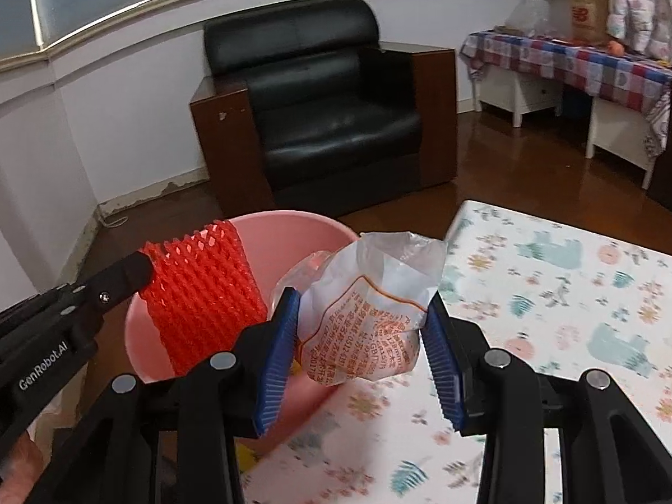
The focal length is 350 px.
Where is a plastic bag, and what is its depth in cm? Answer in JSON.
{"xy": [363, 305], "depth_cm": 10.3}
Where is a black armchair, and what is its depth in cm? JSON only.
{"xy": [310, 115], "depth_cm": 123.7}
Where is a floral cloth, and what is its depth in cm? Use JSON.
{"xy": [587, 282], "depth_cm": 26.0}
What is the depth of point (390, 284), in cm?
10.3
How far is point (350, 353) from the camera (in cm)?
10.6
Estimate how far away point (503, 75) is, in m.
1.79
